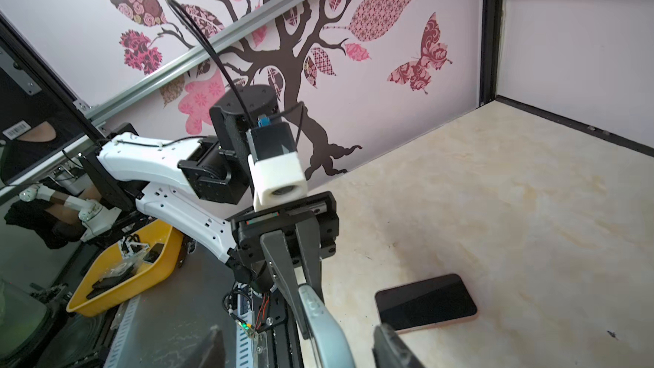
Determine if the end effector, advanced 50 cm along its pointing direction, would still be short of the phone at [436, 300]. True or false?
False

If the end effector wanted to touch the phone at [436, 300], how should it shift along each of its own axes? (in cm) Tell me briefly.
Move 23.1 cm right, 24.0 cm down and 23.2 cm forward.

